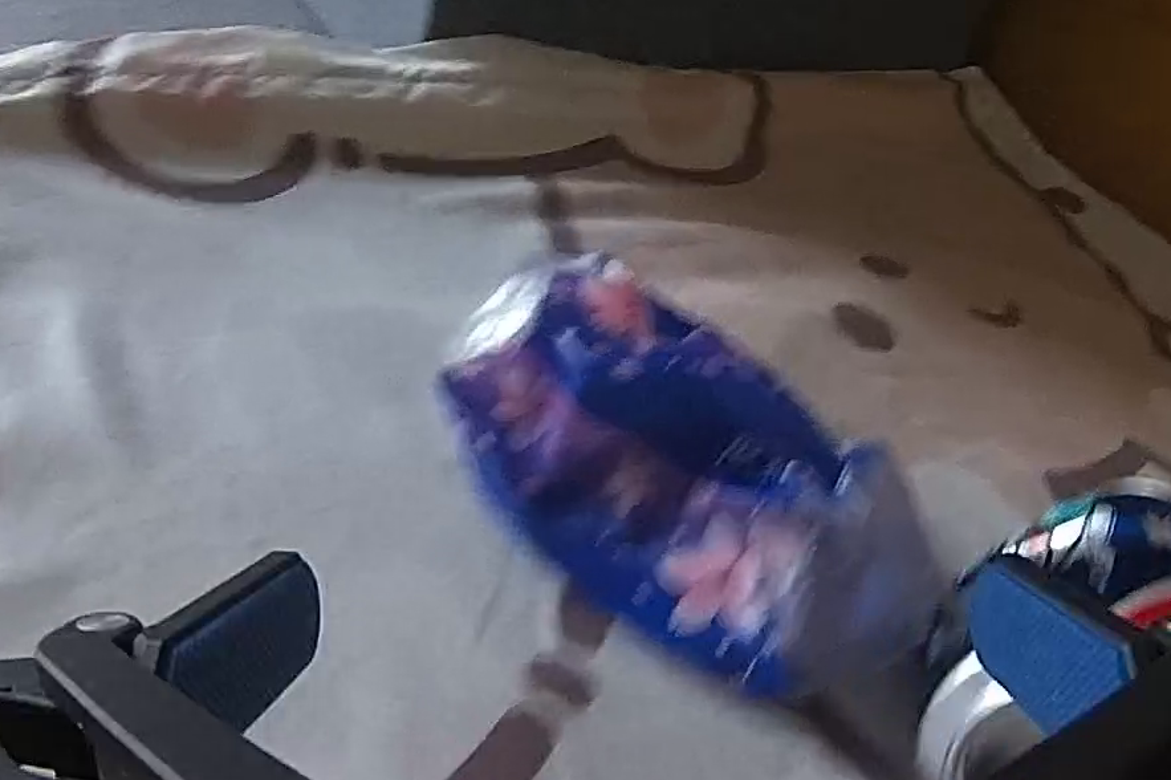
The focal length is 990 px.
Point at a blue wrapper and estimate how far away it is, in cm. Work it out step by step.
Pixel: (661, 491)
Endpoints: (464, 330), (918, 657)
Apparent span = √((918 - 464)² + (657 - 330)²) = 560 px
Physical span ≈ 13.2 cm
Depth = focal length · physical span / apparent span = 990 · 13.2 / 560 = 23.3 cm
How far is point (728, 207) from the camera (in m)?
0.393
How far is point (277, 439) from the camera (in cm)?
22.1
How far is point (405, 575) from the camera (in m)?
0.204
